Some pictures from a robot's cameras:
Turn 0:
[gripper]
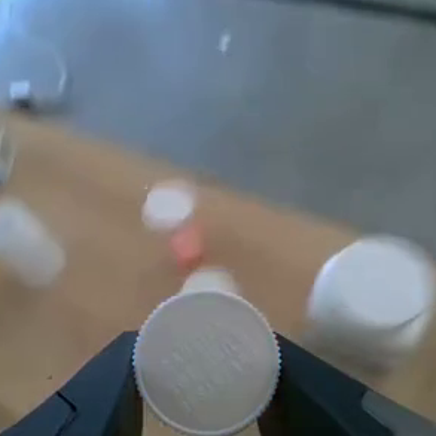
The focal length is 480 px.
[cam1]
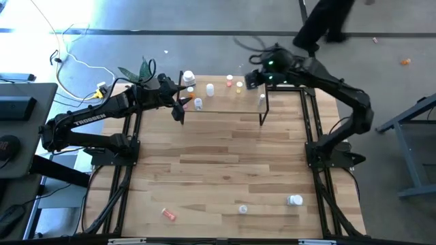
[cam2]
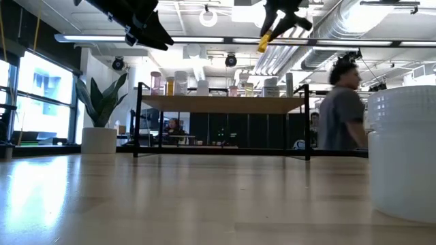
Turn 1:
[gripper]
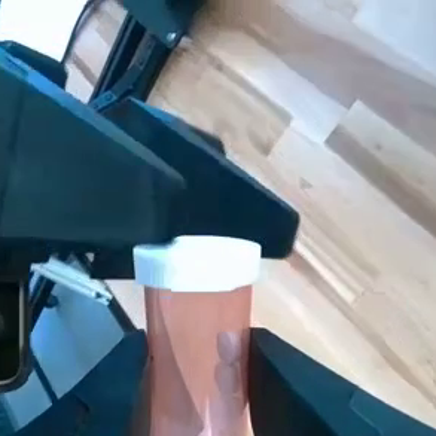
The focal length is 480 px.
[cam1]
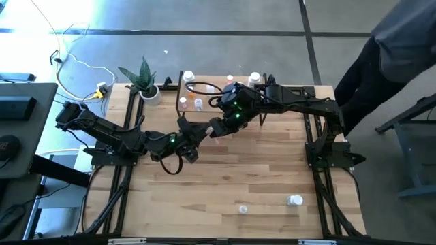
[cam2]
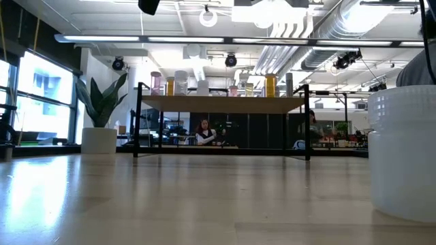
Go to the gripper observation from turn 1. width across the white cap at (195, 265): 1.1 cm
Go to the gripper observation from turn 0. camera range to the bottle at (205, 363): 8.6 cm
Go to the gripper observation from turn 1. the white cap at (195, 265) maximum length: 2.5 cm
